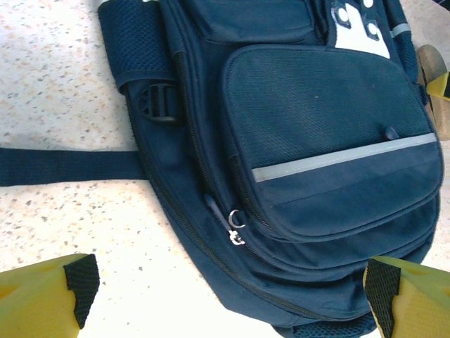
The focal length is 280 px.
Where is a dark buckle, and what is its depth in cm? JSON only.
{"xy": [159, 105], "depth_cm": 21.4}
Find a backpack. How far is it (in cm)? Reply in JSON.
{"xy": [290, 156], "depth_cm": 21.1}
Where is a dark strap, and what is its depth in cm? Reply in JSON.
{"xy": [22, 167], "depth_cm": 19.5}
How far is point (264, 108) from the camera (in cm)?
21.6
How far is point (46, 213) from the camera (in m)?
0.201
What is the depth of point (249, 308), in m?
0.231
